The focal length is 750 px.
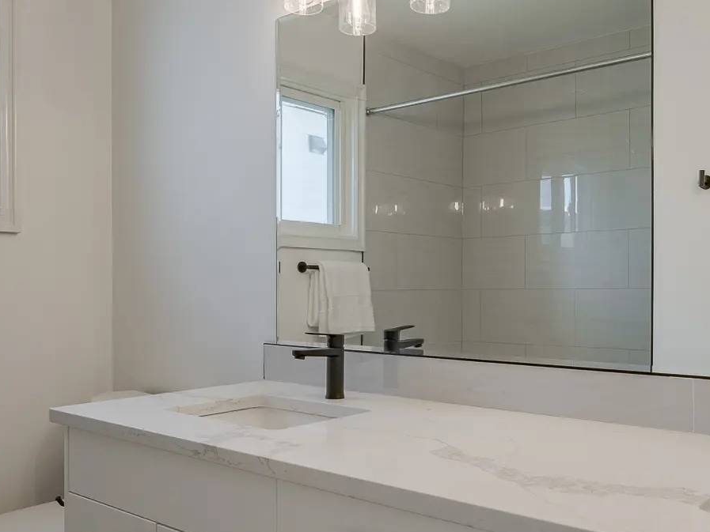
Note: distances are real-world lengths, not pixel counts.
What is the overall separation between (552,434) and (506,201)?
0.53 m

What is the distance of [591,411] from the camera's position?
1.42 m

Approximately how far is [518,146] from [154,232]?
1.40m

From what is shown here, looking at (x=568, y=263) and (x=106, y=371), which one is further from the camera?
(x=106, y=371)

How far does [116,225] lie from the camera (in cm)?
274

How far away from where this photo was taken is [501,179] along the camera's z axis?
63.5 inches

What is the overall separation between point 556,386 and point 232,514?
674 millimetres

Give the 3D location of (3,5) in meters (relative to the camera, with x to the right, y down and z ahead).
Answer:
(-1.09, -0.82, 2.51)

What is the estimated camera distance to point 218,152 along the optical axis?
2315 mm

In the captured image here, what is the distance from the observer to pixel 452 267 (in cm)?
172

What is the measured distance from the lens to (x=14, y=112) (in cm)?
252

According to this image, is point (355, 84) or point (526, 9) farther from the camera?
point (355, 84)

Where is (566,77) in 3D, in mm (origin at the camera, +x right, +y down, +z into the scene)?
(438, -387, 1520)

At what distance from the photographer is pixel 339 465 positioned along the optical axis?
1100 millimetres

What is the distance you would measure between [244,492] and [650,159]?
94cm

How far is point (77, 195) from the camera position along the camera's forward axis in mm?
2687

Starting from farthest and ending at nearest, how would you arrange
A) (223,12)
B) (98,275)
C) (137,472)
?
(98,275)
(223,12)
(137,472)

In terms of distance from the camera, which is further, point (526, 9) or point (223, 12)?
point (223, 12)

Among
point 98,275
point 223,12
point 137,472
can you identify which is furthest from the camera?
point 98,275

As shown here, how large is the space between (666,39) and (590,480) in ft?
2.79

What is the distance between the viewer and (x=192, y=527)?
1338 mm

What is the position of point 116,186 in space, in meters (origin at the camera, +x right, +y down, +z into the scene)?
(-0.83, -0.28, 2.75)

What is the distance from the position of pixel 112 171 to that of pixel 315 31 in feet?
3.57
